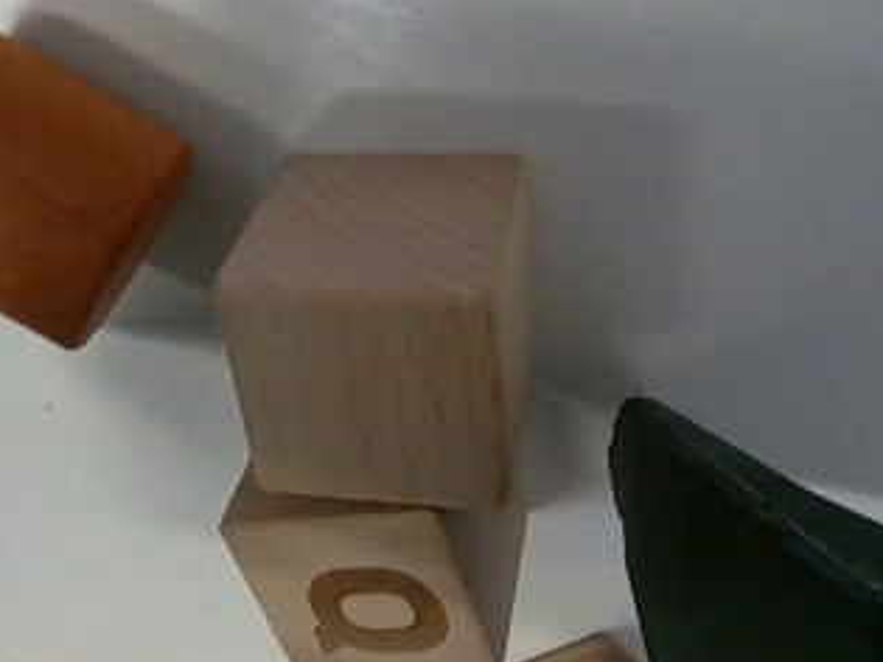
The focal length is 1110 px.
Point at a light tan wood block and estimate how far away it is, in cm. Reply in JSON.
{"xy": [371, 290], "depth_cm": 11.0}
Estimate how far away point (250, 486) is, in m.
0.140
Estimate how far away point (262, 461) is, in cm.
12.8
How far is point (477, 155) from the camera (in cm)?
13.1
